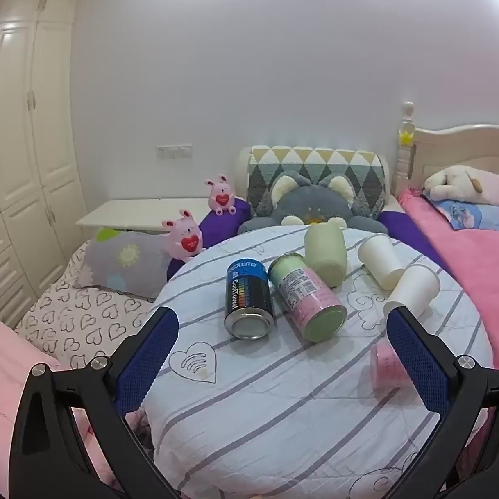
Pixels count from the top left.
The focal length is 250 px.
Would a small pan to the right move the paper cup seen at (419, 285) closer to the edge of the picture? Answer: no
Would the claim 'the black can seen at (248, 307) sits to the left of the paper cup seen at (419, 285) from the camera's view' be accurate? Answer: yes
